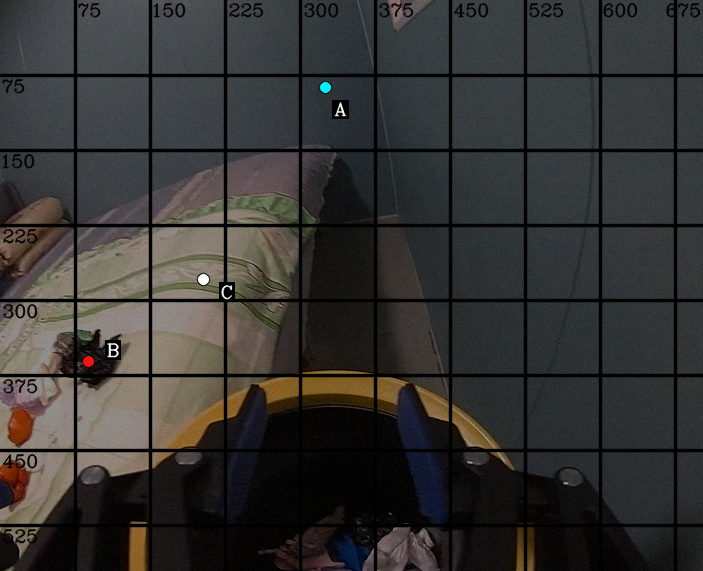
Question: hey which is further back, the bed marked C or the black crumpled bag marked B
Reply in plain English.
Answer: Checking the bed marked C against the black crumpled bag marked B, the farther from the camera turns out to be the bed.

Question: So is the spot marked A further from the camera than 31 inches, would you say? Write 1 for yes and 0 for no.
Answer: 1

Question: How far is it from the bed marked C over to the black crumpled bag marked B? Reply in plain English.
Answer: From the bed marked C to the black crumpled bag marked B it is 8 inches.

